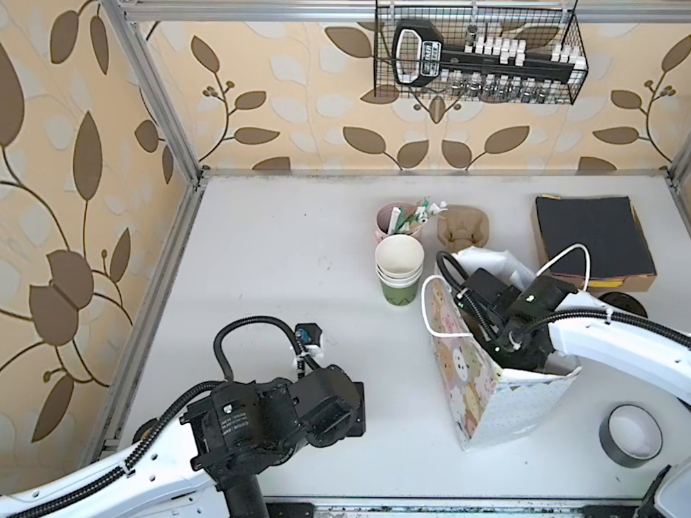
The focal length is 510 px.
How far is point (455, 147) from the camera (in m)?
1.211
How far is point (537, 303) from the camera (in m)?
0.596
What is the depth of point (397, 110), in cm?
112.4
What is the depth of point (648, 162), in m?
1.233
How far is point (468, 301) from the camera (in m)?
0.672
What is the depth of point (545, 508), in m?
0.784
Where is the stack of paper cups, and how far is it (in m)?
(398, 261), 0.967 m
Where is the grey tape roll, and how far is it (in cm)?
(608, 447), 80.8 cm
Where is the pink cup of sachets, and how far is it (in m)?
(392, 217), 0.900 m
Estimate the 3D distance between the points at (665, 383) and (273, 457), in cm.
39.6
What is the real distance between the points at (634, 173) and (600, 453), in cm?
69.0
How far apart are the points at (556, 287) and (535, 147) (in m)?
0.663
